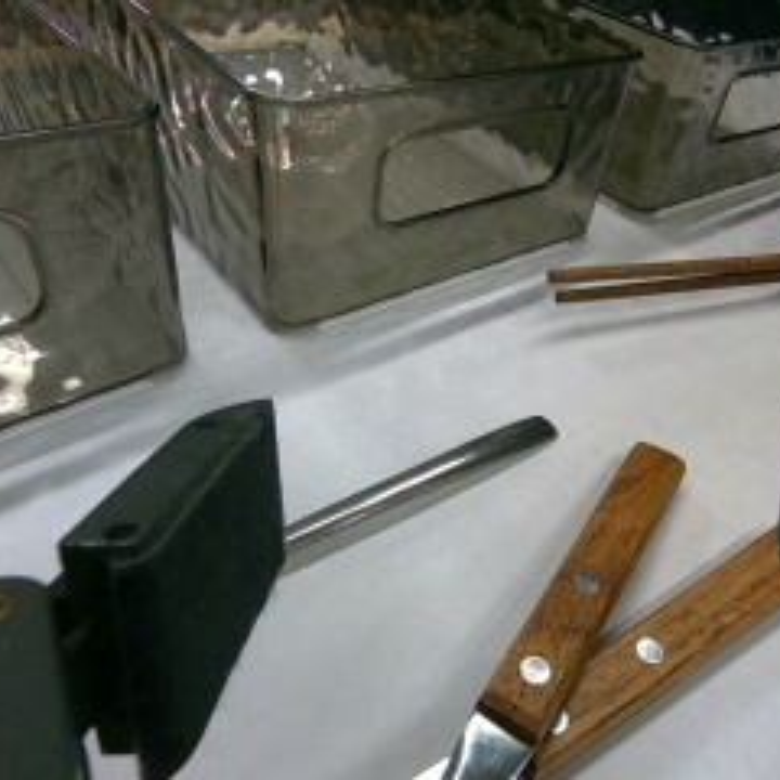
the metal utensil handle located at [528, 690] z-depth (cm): 13.1
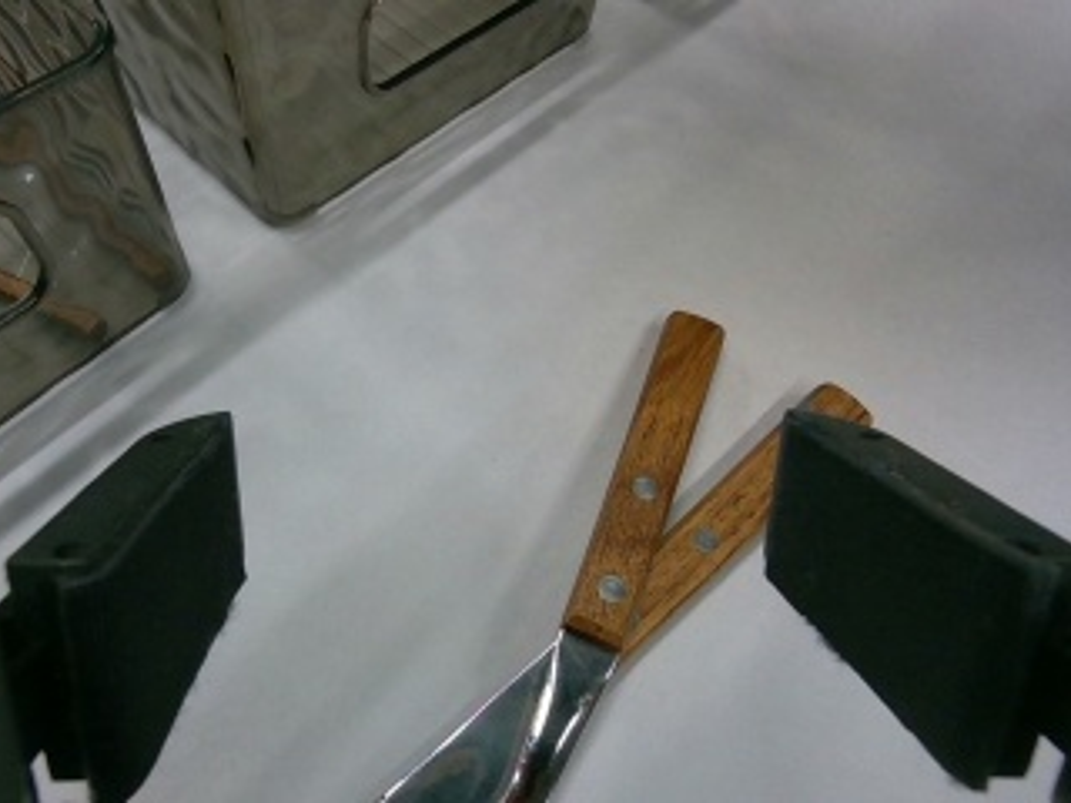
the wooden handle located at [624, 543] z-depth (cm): 15.9
